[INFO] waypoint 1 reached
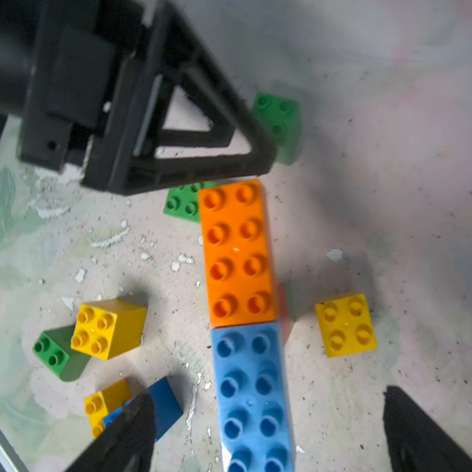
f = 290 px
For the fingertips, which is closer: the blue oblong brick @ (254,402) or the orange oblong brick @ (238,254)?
The blue oblong brick.
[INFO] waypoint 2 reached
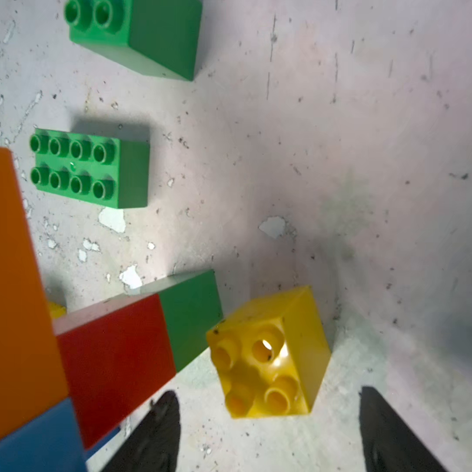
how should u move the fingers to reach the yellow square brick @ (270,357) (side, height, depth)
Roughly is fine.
Right 0 cm, up 1 cm, forward 1 cm.
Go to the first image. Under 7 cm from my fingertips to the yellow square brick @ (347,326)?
No.
